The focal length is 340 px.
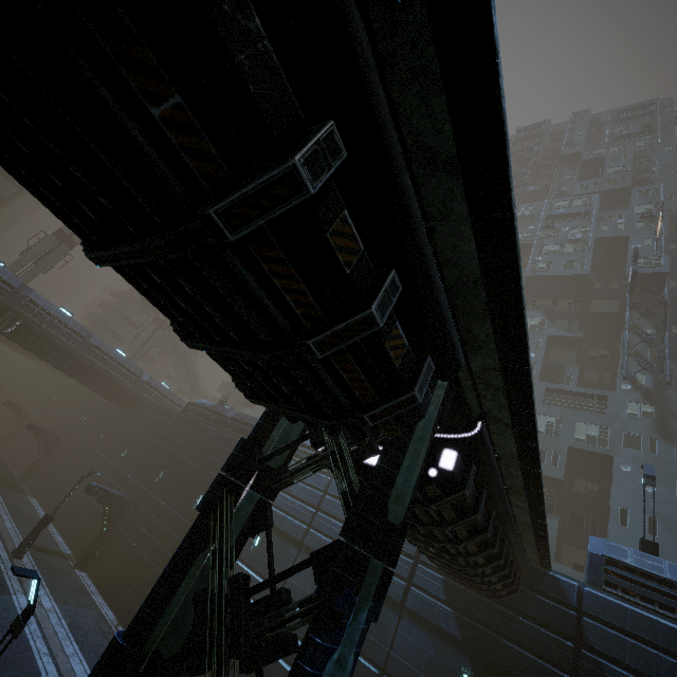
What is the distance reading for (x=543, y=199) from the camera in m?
50.8

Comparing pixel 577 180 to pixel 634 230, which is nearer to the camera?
pixel 634 230

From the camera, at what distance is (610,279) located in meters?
36.9

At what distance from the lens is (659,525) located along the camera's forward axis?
2302 centimetres

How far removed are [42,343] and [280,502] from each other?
2455 centimetres

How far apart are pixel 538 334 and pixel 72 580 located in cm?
4407

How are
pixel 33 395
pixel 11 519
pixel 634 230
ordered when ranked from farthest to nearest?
pixel 33 395 > pixel 634 230 > pixel 11 519

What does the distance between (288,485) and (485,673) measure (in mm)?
12769

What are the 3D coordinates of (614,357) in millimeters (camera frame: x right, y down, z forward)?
(29230, 1964, 35906)

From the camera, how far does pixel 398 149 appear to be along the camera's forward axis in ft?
9.31

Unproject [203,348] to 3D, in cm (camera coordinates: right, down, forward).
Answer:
(-161, 12, 404)

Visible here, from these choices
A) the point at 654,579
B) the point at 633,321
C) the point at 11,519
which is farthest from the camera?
the point at 633,321

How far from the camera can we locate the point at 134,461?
29.1m

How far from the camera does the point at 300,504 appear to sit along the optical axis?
1966cm

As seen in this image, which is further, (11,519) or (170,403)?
(170,403)

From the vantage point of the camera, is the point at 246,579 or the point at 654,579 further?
the point at 654,579

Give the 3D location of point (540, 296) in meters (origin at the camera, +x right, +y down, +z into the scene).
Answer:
(23.51, -4.88, 39.50)

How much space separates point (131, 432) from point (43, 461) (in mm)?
12410

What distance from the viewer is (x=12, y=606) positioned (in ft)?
52.9

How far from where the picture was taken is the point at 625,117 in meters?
55.5

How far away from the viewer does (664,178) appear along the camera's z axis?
43156 mm

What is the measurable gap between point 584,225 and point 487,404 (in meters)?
44.9

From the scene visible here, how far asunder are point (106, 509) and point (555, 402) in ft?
126
